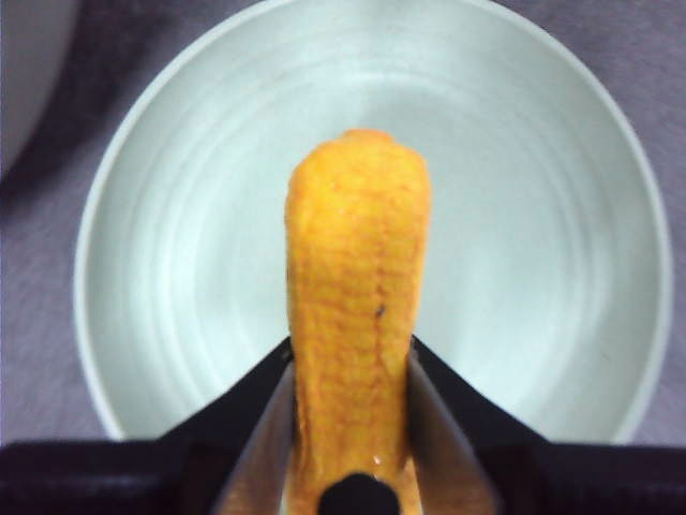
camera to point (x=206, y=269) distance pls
0.18 meters
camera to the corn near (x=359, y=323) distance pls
0.10 meters
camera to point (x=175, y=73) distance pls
0.15 meters
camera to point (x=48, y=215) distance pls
0.17 meters
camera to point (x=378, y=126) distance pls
0.18 meters
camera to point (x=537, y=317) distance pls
0.20 meters
